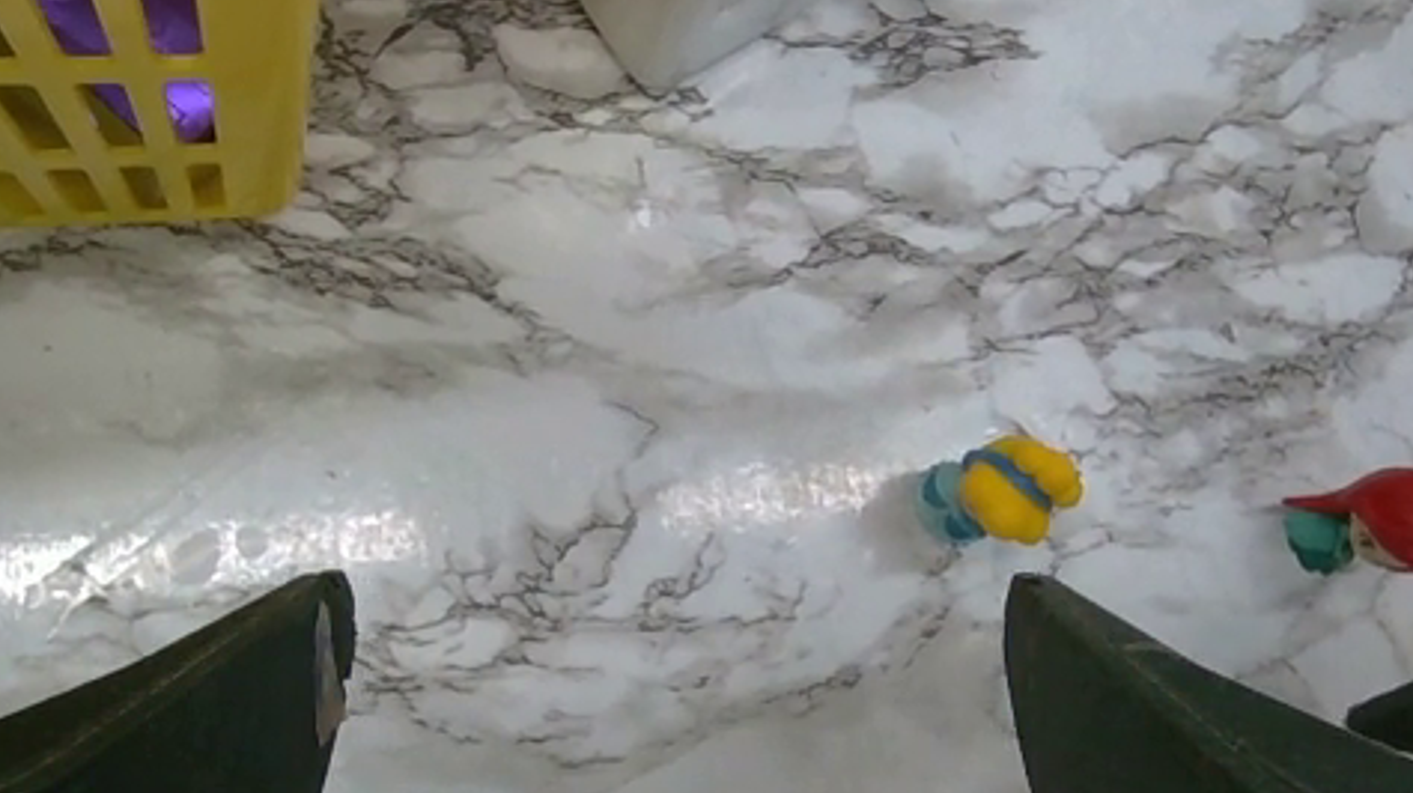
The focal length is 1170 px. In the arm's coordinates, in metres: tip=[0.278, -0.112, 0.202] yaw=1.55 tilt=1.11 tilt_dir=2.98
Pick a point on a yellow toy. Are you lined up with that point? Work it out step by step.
Yellow toy: pixel (1003, 493)
Where the gripper would land if lowered vertically: (520, 659)
Offset right in the picture ≈ 0.125 m
Offset up in the picture ≈ 0.044 m
Picture right, in the arm's axes = (cos(yaw), sin(yaw)) = (cos(1.55), sin(1.55)) = (0.021, 1.000)
Picture up, in the arm's axes = (-sin(yaw), cos(yaw)) = (-1.000, 0.021)
Move = offset right × picture right + offset up × picture up = 0.125 × (0.021, 1.000) + 0.044 × (-1.000, 0.021) = (-0.041, 0.126) m
Target = tip + move = (0.278, -0.112) + (-0.041, 0.126) = (0.237, 0.014) m
Distance to move = √((-0.041)² + 0.126²) = 0.133 m
Lined up (within 0.02 m)? 0.133 ≥ 0.02, so no
